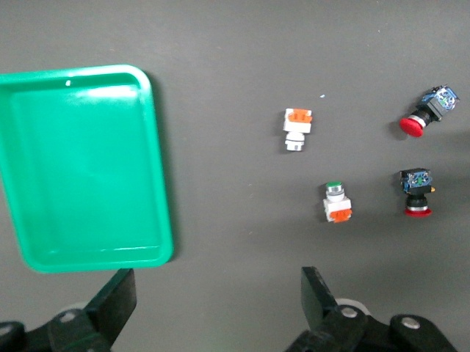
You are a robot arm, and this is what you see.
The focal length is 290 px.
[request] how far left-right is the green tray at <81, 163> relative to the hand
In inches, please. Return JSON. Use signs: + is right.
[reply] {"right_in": -10.0}
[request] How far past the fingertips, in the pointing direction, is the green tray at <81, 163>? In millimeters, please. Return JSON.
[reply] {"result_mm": 320}
